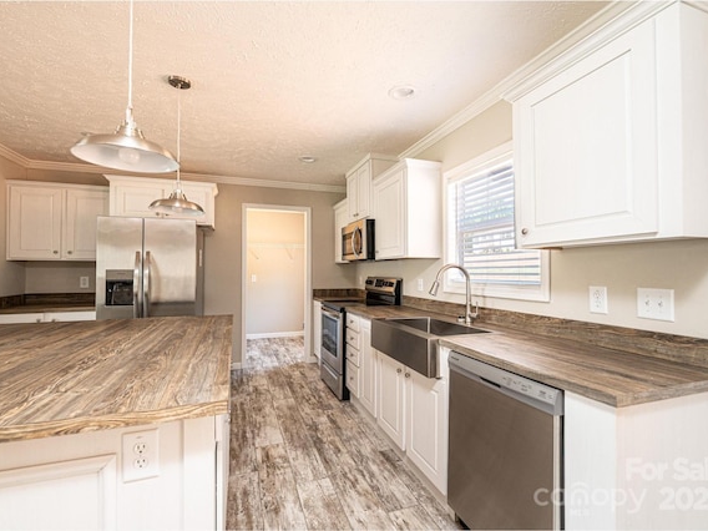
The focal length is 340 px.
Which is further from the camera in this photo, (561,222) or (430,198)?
(430,198)

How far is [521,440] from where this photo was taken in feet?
4.02

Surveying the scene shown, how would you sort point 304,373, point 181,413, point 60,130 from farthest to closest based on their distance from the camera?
point 304,373, point 60,130, point 181,413

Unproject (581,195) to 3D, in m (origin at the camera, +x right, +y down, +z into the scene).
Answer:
(0.89, -0.28, 1.33)

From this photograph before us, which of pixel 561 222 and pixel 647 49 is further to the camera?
pixel 561 222

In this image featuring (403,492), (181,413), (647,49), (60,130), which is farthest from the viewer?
(60,130)

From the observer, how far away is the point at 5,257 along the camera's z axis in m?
3.35

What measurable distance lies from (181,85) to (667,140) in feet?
7.99

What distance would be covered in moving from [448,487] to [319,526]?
0.65 m

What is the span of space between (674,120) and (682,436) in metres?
0.99

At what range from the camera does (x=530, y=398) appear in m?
1.20

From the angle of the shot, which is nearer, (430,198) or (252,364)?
(430,198)

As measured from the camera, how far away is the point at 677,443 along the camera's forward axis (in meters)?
1.05

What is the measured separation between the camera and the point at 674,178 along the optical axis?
107 centimetres

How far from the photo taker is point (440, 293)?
2787 millimetres

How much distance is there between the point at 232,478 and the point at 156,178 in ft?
9.78

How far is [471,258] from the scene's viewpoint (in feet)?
8.22

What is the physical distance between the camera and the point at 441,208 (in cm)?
279

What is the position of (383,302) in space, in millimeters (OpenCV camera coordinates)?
(304, 383, 3540)

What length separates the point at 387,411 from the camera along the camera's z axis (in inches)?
93.6

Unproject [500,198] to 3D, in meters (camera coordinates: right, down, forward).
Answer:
(0.96, -0.44, 2.22)

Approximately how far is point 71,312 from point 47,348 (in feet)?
7.41

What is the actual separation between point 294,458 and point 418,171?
228cm
